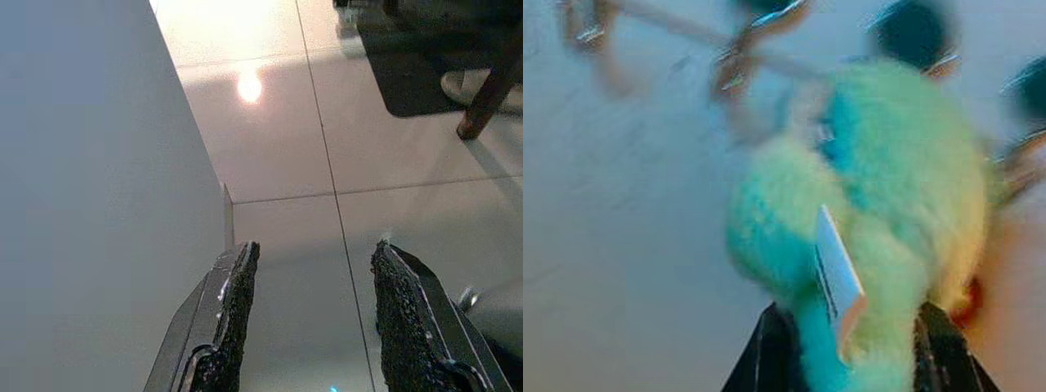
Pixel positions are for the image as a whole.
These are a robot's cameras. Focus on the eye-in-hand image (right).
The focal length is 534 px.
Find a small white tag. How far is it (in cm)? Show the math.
Pixel: (836, 276)
Edge pixels: (822, 205), (853, 330)
Span in pixels = √((853 - 822)² + (330 - 205)²) = 129 px
Actual span ≈ 1.9 cm
Distance from the camera = focal length × actual span / span in pixels = 534 × 1.9 / 129 = 7.9 cm
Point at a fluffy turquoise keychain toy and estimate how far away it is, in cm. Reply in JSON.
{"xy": [866, 231], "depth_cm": 8.5}
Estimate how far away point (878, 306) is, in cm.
7.7
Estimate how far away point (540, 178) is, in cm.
16.1
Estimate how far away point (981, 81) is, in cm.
14.9
